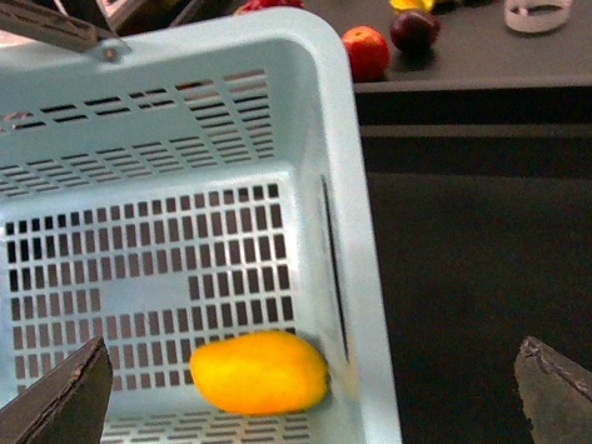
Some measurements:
Say whether the mango seen at [258, 372] is located less than 82 centimeters from the camera that shot this.
yes
If I drew a straight line from point [78, 423] to the mango seen at [258, 372], how long would it be? Answer in a sentence.
distance from point [78, 423] to the mango seen at [258, 372] is roughly 30.0 centimeters
Given point [133, 328] and point [78, 423], return the one closer to the camera. Answer in a sentence.
In this photo, of point [133, 328] and point [78, 423], the one closer to the camera is point [78, 423].
Give me the depth of point [294, 394]. Answer in a sentence.
In camera coordinates, point [294, 394] has a depth of 36.4 centimeters.
need distance point [213, 359] to point [133, 328]
Answer in a sentence.
The Euclidean distance from point [213, 359] to point [133, 328] measures 9.3 centimeters.
Estimate depth: point [338, 84]. Answer in a sentence.
The photo places point [338, 84] at a depth of 24.9 centimeters.
